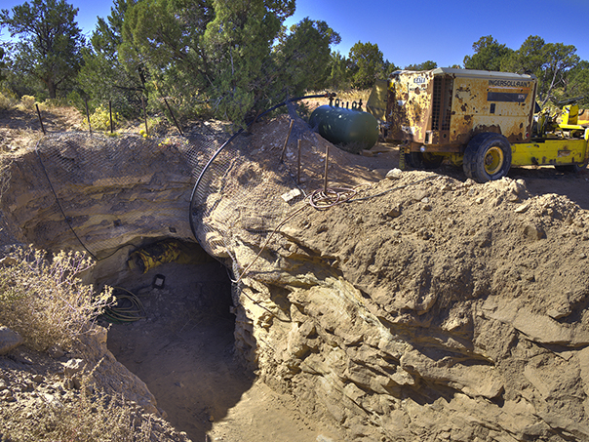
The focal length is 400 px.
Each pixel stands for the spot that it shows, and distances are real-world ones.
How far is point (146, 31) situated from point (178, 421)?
23.5 feet

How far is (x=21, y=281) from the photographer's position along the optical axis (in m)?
3.89

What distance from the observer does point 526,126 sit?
8.98 metres

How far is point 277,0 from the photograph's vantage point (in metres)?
8.85

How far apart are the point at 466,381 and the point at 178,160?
256 inches

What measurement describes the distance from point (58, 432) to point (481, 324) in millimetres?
4161

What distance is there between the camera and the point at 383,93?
954cm

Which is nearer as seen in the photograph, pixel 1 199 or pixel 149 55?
pixel 1 199

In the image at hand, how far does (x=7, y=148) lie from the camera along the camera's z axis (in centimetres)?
716

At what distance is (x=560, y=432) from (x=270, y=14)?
8463 mm

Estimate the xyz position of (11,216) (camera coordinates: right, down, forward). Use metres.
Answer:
(-4.60, -0.08, 6.24)

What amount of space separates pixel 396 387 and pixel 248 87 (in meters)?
6.38

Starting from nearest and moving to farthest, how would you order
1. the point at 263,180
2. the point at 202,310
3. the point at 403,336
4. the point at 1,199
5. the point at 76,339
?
the point at 76,339 < the point at 403,336 < the point at 1,199 < the point at 263,180 < the point at 202,310

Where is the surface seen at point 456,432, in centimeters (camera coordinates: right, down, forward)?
(179, 234, 456)

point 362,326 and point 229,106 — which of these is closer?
point 362,326

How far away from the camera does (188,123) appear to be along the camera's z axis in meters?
9.05

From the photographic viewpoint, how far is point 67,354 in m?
3.75

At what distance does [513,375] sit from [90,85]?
1056cm

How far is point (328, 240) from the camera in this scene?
5.81 m

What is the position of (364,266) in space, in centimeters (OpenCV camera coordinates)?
(90, 60, 531)

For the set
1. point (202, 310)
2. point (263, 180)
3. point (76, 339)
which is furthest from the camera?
point (202, 310)

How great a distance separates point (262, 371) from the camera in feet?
22.9
